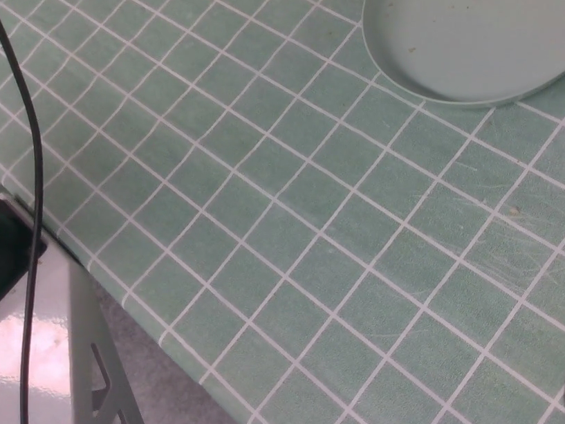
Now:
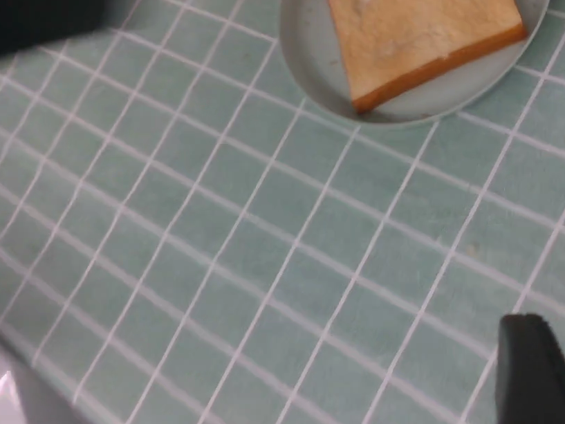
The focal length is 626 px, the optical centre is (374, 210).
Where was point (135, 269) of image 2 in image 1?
[201, 195]
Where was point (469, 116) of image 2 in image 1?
[524, 105]
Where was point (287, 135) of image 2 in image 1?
[359, 101]
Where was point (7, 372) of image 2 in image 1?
[61, 271]
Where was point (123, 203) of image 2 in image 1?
[198, 140]
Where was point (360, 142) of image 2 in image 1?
[423, 114]
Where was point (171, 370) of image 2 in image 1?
[222, 283]
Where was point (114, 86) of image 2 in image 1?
[203, 44]
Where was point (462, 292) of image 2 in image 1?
[500, 246]
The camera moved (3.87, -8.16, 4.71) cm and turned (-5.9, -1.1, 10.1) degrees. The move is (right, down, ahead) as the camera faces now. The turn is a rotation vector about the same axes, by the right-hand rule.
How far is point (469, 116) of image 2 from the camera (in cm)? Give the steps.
Same point in image 1: (524, 105)
Lens distortion: small
Without the rotation = (524, 105) rotated by (5.9, 1.1, -10.1) degrees = (513, 10)
Disparity in y = 10 - 116 = -106 px
Pixels from centre = 10 - 210 = -200 px
Depth = (focal length · move down - pixels from centre · move ahead) / disparity = (626 · (-8.16) - (-200) · 4.71) / (-106) = (-5108.16 - (-942)) / (-106) = -4166.16 / (-106) = 39.3 cm
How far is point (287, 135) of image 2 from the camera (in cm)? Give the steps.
Same point in image 1: (359, 101)
Lens distortion: small
Without the rotation = (359, 101) rotated by (5.9, 1.1, -10.1) degrees = (346, 37)
Disparity in y = 37 - 135 = -98 px
Pixels from centre = 37 - 210 = -173 px
Depth = (focal length · move down - pixels from centre · move ahead) / disparity = (626 · (-8.16) - (-173) · 4.71) / (-98) = (-5108.16 - (-814.83)) / (-98) = -4293.33 / (-98) = 43.8 cm
